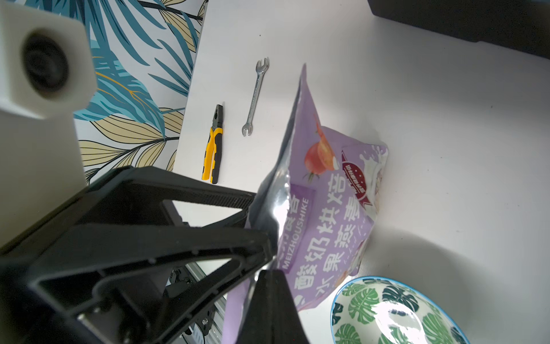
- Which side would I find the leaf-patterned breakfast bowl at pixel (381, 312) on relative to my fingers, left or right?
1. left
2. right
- 2.
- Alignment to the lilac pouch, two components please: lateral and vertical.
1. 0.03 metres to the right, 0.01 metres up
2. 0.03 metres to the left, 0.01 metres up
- 1.
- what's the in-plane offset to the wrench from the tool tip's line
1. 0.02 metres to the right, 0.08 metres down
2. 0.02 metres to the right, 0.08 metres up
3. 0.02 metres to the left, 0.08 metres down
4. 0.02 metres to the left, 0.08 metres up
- 4.
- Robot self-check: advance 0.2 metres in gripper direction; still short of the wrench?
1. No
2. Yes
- 2.
